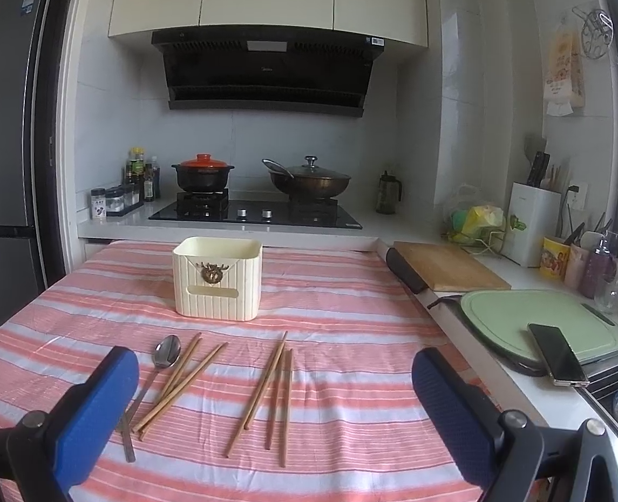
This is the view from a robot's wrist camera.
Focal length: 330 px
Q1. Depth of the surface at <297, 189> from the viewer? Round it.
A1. About 121 cm from the camera.

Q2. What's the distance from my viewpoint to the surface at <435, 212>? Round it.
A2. It's about 116 cm away.

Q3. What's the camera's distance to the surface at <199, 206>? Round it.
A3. Somewhere near 123 cm.

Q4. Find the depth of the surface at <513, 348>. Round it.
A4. About 43 cm from the camera.

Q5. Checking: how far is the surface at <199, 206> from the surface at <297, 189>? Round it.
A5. Best guess: 39 cm.

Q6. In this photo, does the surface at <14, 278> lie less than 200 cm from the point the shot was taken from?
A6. Yes.

